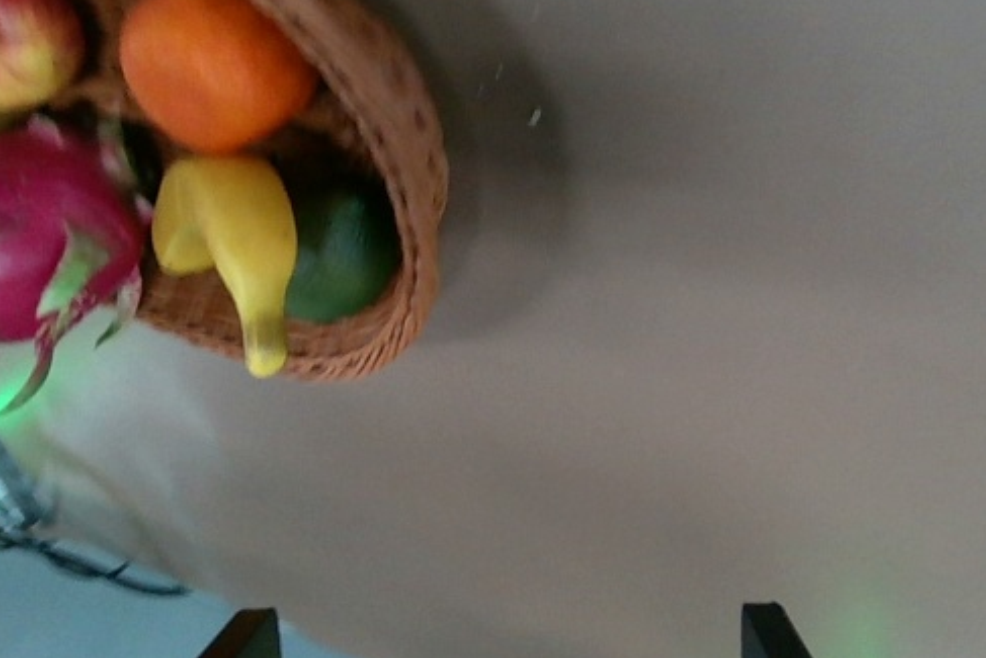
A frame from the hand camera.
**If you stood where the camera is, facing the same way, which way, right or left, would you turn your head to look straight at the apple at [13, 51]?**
Left.

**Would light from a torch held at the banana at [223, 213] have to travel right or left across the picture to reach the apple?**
Left.

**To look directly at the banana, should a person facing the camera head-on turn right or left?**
Right.

